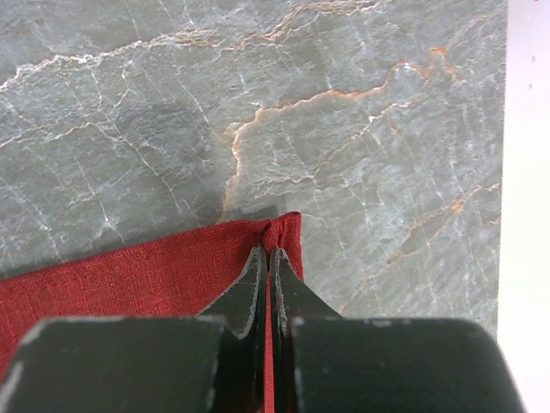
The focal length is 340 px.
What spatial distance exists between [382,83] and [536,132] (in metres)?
0.162

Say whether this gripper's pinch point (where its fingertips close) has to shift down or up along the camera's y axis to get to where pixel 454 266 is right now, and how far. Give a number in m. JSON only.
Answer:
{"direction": "down", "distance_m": 0.022}

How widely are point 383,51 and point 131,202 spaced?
154mm

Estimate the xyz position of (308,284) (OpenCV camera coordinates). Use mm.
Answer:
(19, 42, 184)

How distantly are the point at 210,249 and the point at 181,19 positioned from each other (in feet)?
0.320

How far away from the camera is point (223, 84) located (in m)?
0.148

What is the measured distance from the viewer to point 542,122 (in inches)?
10.14

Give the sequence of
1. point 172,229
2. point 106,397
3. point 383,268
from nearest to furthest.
point 106,397 < point 172,229 < point 383,268

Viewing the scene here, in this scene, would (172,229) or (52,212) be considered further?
(172,229)

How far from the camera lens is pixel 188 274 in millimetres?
149

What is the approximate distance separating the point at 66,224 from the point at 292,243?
100 mm

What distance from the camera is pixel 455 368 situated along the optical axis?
1.22 inches

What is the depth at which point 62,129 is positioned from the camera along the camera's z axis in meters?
0.123

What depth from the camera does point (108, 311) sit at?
0.444 feet

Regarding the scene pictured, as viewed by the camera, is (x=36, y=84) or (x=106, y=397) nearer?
(x=106, y=397)

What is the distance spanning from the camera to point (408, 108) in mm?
200

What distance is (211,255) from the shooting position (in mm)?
153

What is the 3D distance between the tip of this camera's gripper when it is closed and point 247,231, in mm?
17

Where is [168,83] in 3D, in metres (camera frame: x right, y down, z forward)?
(-0.043, -0.051, 0.138)

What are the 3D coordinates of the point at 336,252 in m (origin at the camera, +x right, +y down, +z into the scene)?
(0.036, 0.025, 0.190)

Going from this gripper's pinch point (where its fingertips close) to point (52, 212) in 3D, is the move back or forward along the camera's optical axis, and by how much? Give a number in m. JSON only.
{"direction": "back", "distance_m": 0.024}

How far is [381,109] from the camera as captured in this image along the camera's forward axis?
0.191 meters

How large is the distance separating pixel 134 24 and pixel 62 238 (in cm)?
8.7

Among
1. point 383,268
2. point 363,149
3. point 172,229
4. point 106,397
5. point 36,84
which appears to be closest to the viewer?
point 106,397

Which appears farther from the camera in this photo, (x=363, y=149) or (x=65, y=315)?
(x=363, y=149)

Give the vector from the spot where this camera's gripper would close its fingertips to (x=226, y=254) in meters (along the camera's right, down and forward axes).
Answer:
(-0.020, 0.001, 0.007)

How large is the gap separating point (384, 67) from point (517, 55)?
0.137 metres
